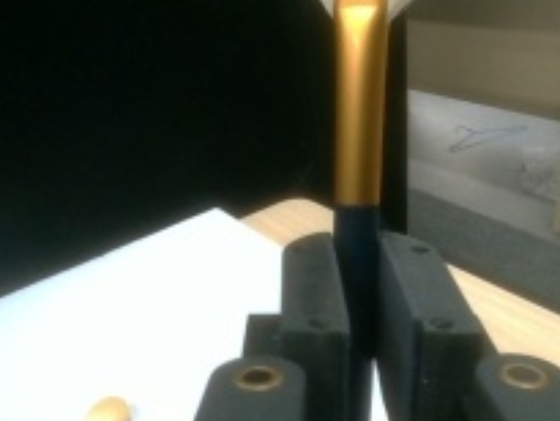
farther object (pixel 331,343 | pixel 83,293): Pixel 83,293.
range pixel 460,28 to pixel 547,272: 71.7 cm.
camera depth of pixel 244,419: 6.1 cm.
